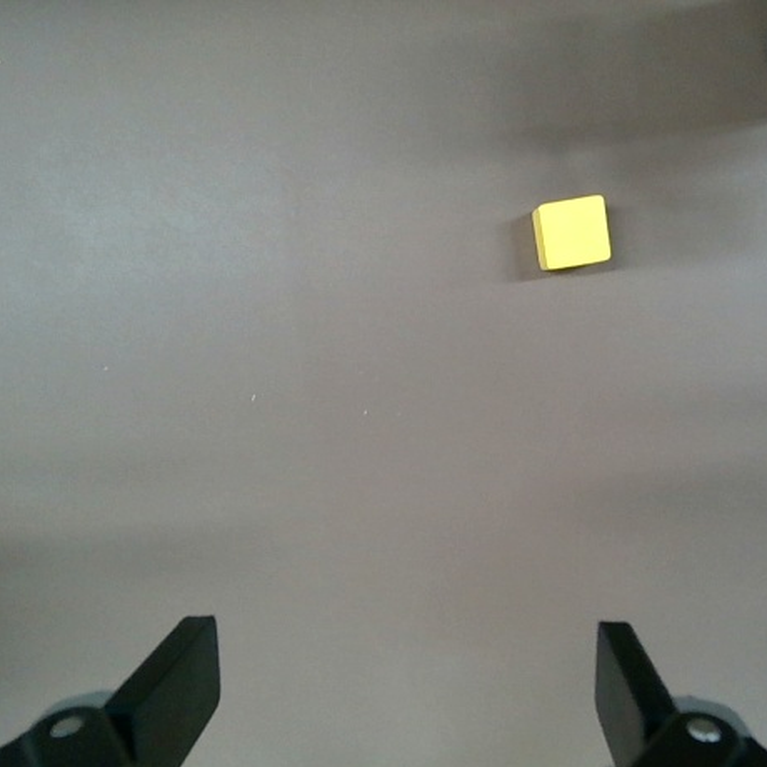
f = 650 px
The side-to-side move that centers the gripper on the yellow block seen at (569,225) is 10.0 centimetres to the right.
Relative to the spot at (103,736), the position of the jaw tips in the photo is higher.
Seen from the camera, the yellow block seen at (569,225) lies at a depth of 49.2 centimetres.
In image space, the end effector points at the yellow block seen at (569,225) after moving up.
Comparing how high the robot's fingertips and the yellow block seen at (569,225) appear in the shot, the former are lower.
